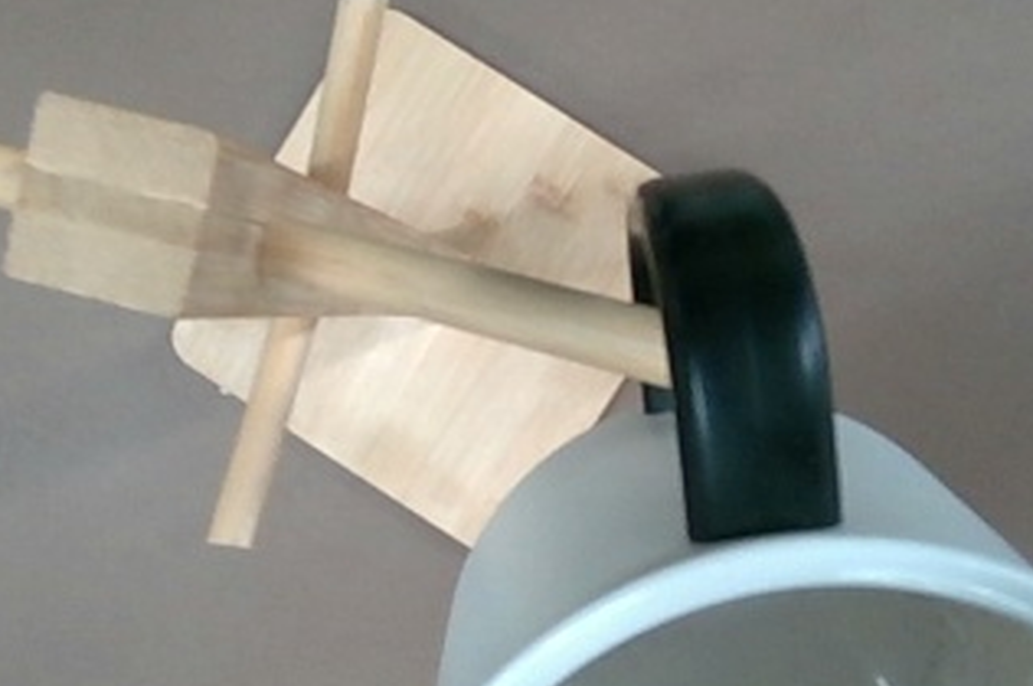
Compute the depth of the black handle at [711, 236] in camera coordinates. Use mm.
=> about 130 millimetres
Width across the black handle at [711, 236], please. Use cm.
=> about 1.5 centimetres
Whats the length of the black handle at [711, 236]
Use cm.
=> about 3.9 centimetres
